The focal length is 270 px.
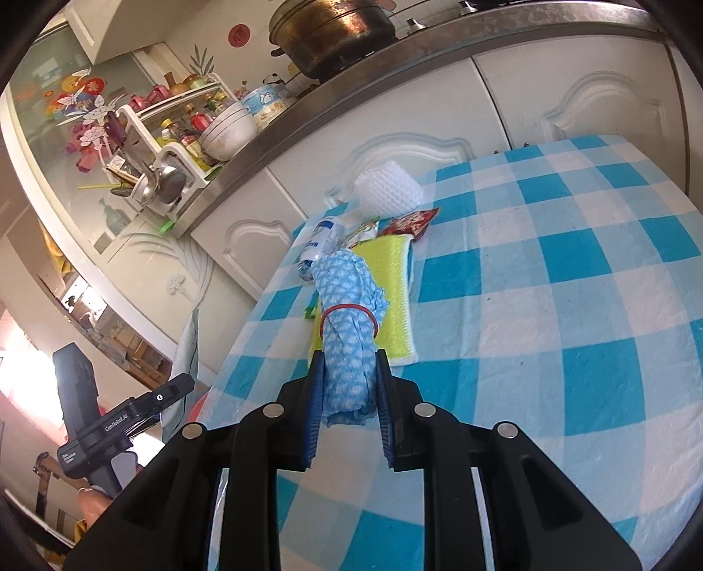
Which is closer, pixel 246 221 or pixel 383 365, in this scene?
pixel 383 365

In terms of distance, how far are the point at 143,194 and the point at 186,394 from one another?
56.6 centimetres

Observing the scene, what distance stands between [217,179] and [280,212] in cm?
16.2

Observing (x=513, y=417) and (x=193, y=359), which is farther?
(x=193, y=359)

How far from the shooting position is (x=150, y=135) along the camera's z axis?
45.2 centimetres

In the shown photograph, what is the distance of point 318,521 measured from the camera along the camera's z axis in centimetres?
13.3

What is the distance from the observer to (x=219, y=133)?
43.5 cm

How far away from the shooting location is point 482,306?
0.19 meters

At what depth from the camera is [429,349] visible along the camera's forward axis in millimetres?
189

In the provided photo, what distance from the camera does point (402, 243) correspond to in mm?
233

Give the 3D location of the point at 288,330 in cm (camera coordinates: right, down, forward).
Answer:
(-7.4, 4.6, 30.3)

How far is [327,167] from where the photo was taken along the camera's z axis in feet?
1.45

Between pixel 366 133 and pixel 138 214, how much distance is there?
2.449ft

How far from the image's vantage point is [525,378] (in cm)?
13.4

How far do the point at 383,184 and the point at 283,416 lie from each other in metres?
0.30

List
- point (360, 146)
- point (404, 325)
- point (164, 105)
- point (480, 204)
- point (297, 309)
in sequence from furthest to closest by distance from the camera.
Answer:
point (164, 105) → point (360, 146) → point (297, 309) → point (480, 204) → point (404, 325)

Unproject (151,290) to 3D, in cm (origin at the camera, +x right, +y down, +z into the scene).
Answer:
(-60.9, -0.3, 65.3)

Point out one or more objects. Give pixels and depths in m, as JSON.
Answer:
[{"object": "rolled blue cloth", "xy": [349, 347], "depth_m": 0.115}, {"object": "table", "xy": [549, 308], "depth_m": 0.152}]
